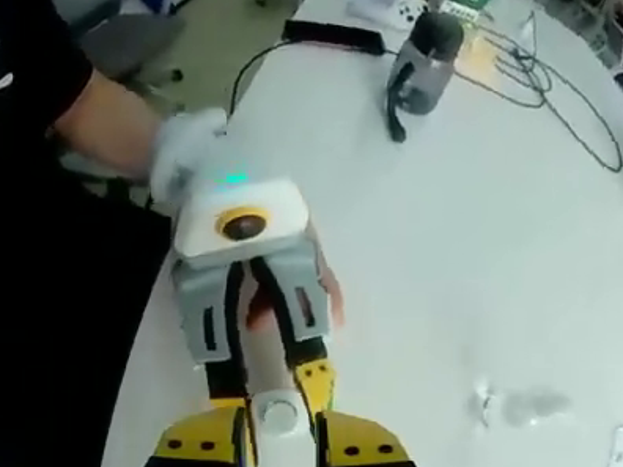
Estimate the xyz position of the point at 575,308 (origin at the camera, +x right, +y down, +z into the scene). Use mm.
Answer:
(338, 89, 319)

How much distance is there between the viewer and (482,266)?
0.323m

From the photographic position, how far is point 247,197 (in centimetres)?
15.5

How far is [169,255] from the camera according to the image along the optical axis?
27.8 cm

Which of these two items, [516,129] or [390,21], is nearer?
[516,129]

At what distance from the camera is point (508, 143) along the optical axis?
435mm

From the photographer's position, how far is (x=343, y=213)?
1.068 ft

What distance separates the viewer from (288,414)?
0.145 m

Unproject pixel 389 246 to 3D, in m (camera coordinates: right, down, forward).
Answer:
(0.075, 0.012, 0.316)

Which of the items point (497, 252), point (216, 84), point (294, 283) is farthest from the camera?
point (216, 84)

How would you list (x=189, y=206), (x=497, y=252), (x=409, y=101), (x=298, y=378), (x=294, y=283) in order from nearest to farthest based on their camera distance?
1. (x=189, y=206)
2. (x=298, y=378)
3. (x=294, y=283)
4. (x=497, y=252)
5. (x=409, y=101)

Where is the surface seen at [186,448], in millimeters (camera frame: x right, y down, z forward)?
(-31, 55, 68)

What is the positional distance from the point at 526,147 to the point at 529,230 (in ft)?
0.563

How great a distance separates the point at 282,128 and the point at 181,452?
348mm

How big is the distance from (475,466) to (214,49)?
2107 millimetres

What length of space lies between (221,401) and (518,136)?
54.6 cm

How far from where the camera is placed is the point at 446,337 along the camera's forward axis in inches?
11.08

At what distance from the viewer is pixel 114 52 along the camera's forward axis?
97.9 centimetres

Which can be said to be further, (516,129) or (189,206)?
(516,129)

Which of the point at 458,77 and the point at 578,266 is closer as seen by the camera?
the point at 578,266

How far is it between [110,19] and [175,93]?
537 millimetres

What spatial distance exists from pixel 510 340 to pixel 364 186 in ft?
0.739

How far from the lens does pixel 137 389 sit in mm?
218
